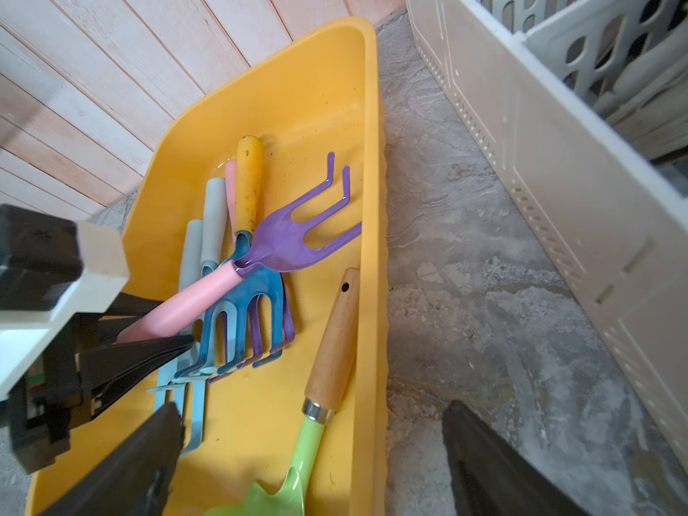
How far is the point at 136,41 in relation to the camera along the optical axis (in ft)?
1.099

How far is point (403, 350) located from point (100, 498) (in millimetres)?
153

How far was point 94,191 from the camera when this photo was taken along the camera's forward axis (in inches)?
20.82

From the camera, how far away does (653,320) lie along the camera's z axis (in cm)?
10.5

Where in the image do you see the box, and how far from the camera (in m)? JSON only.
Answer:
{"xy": [319, 80], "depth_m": 0.257}

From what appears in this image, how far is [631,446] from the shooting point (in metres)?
0.132

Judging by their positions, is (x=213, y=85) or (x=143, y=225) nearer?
(x=143, y=225)

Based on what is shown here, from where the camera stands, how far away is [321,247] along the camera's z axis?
0.230 m

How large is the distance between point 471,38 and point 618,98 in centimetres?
6.7

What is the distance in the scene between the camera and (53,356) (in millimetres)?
142

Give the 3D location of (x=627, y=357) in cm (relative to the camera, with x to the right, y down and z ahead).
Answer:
(11.5, 3.8, 13.2)

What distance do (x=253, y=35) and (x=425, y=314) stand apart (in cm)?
36.8

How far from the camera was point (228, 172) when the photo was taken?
29.3cm

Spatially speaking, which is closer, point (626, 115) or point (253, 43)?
point (626, 115)

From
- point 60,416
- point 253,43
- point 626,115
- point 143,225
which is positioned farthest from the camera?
point 253,43

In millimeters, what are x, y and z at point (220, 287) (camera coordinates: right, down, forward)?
(-90, 20, 201)

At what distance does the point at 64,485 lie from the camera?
18.6 centimetres

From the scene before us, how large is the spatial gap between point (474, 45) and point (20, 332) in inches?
9.94
